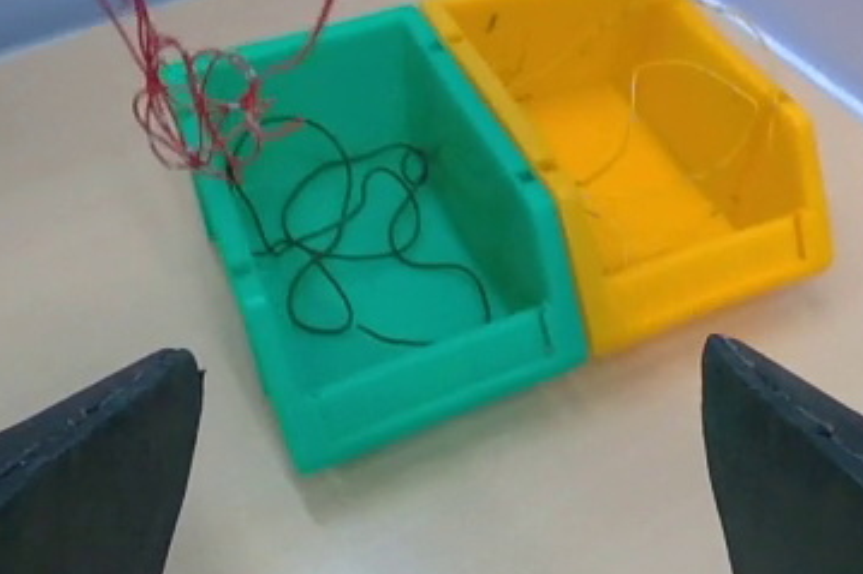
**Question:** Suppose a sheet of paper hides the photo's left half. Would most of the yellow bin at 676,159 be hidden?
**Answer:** no

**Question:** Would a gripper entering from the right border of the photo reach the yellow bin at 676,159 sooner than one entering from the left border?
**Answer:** yes

